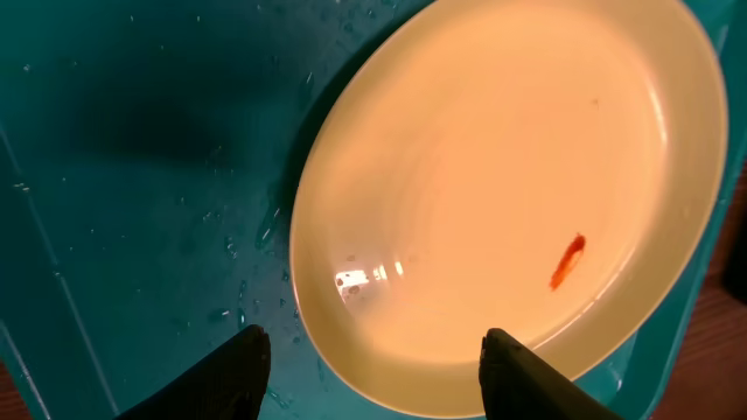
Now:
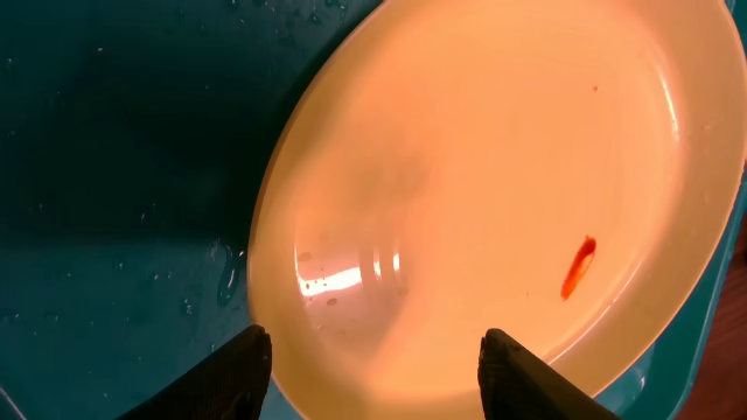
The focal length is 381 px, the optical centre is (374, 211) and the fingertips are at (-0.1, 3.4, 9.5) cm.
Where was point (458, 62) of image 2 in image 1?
[482, 64]
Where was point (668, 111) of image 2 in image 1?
[658, 130]
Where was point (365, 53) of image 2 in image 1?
[405, 51]
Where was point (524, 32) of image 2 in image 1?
[540, 46]
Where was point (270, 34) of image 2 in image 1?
[333, 20]
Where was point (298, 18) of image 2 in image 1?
[358, 10]
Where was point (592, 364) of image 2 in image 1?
[572, 353]
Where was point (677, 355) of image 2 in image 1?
[652, 359]
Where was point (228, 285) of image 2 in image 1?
[263, 236]
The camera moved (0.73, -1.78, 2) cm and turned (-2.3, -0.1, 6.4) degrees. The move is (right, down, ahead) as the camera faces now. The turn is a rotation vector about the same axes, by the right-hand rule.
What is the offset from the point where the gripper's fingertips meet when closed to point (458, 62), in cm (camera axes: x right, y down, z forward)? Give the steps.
Match in image 1: (482, 64)
Lens distortion: small
With the camera's turn undone = (482, 64) rotated by (2.3, 0.1, -6.4) degrees = (466, 35)
Shift in y = 35 - 62 = -27 px
Pixels from centre = 35 - 211 = -176 px
Depth = (focal length * move down - pixels from centre * move ahead) / shift = (381 * (-1.78) - (-176) * 2) / (-27) = (-678.18 - (-352)) / (-27) = -326.18 / (-27) = 12.1 cm
Right of the camera = (x - centre x) * depth / focal length = (458 - 374) * 12.1 / 381 = 2.7 cm
Down from the camera = (y - centre y) * depth / focal length = (62 - 211) * 12.1 / 381 = -4.7 cm
From the fingertips = (right, down, depth) - fingertips = (2.7, -4.7, 12.1) - (-0.1, 3.4, 9.5) = (2.8, -8.1, 2.6) cm
Would the fingertips close on that exact spot? no
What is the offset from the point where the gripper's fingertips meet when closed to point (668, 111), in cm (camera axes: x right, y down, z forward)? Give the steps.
Match in image 1: (658, 130)
Lens distortion: small
With the camera's turn undone = (658, 130) rotated by (2.3, 0.1, -6.4) degrees = (650, 82)
Shift in y = 82 - 111 = -29 px
Pixels from centre = 82 - 211 = -129 px
Depth = (focal length * move down - pixels from centre * move ahead) / shift = (381 * (-1.78) - (-129) * 2) / (-29) = (-678.18 - (-258)) / (-29) = -420.18 / (-29) = 14.5 cm
Right of the camera = (x - centre x) * depth / focal length = (668 - 374) * 14.5 / 381 = 11.2 cm
Down from the camera = (y - centre y) * depth / focal length = (111 - 211) * 14.5 / 381 = -3.8 cm
From the fingertips = (right, down, depth) - fingertips = (11.2, -3.8, 14.5) - (-0.1, 3.4, 9.5) = (11.3, -7.2, 5.0) cm
Would the fingertips close on that exact spot? no
